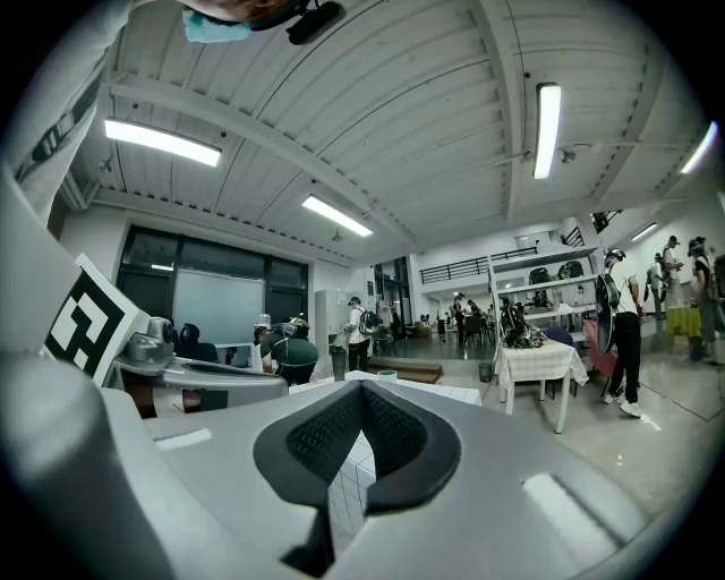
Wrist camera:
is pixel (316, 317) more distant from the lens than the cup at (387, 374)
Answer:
Yes
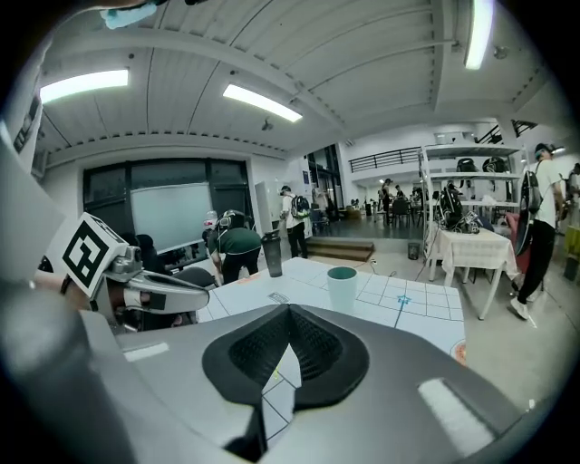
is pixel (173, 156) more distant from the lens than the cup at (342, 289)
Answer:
Yes
